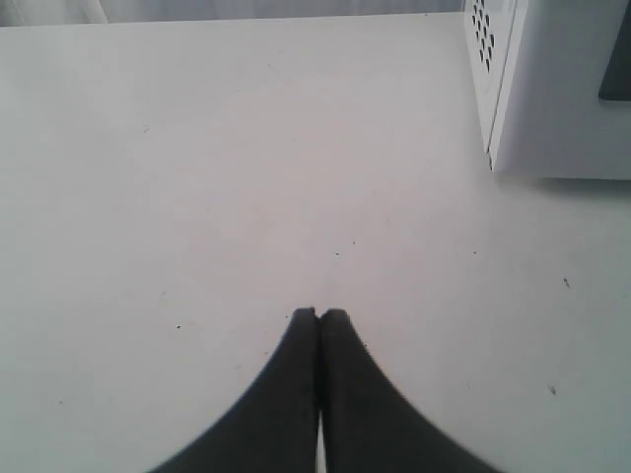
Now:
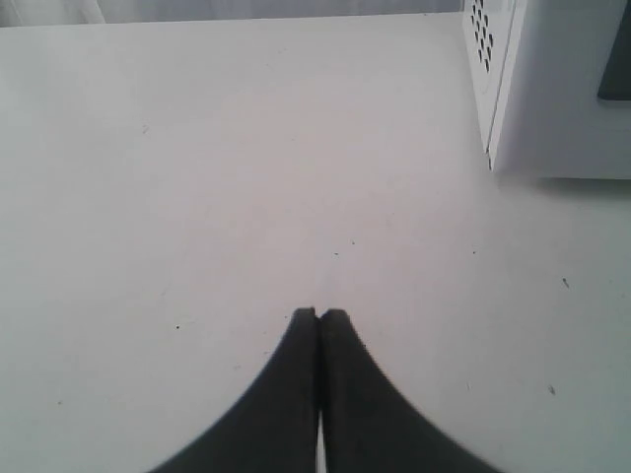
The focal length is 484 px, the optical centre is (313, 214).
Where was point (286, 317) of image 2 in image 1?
[286, 317]
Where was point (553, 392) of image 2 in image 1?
[554, 392]
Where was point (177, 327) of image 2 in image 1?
[178, 327]
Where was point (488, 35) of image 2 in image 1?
[489, 36]
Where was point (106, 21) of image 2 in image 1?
[109, 21]
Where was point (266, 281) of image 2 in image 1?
[267, 281]
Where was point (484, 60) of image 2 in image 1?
[485, 60]
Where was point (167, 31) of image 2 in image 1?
[169, 31]
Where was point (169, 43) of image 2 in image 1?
[171, 43]
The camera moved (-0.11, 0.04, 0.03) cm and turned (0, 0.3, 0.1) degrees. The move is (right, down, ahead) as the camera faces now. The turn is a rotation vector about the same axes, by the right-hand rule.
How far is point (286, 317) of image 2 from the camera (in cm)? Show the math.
In image 1: (286, 317)
Lens distortion: small
With the camera's turn undone = (286, 317) rotated by (0, -0.3, -0.1) degrees = (284, 317)
Parallax in x = 284 - 286 = -2 px, too small to triangulate
Estimated depth ≈ 28.3 cm
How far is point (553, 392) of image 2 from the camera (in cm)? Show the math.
In image 1: (554, 392)
Lens distortion: small
With the camera's turn undone = (554, 392) rotated by (0, -0.3, -0.1) degrees = (551, 391)
Parallax in x = 551 - 553 = -2 px, too small to triangulate
Estimated depth ≈ 23.9 cm
